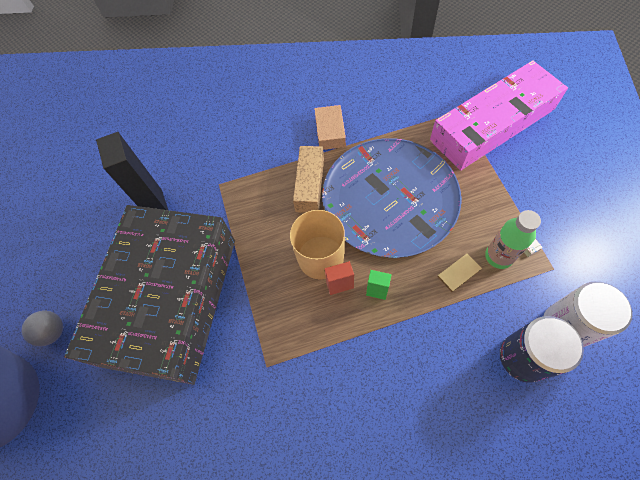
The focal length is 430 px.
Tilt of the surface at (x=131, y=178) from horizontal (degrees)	90 deg
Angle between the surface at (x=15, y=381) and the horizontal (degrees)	81 deg
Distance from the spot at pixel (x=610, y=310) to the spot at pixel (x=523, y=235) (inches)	6 inches
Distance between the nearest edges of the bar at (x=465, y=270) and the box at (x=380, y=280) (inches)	3 inches
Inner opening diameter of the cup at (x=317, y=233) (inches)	3 inches
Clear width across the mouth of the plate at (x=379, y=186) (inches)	10 inches
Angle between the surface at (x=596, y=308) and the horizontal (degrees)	0 deg
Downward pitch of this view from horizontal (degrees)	65 deg
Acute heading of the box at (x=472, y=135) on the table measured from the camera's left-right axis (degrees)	34 deg
